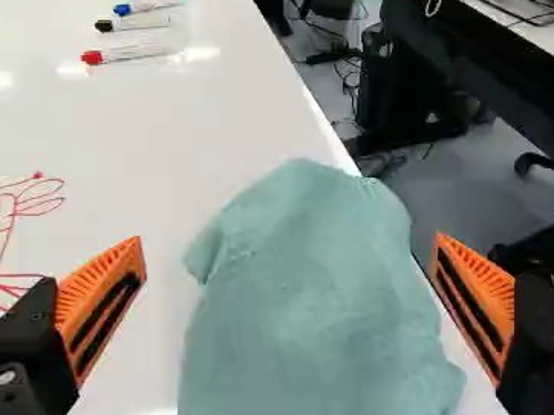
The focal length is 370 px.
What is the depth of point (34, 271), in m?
0.290
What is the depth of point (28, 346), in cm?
10.7
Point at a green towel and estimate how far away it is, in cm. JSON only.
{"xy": [319, 395], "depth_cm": 17.8}
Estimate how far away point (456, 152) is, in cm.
154.8
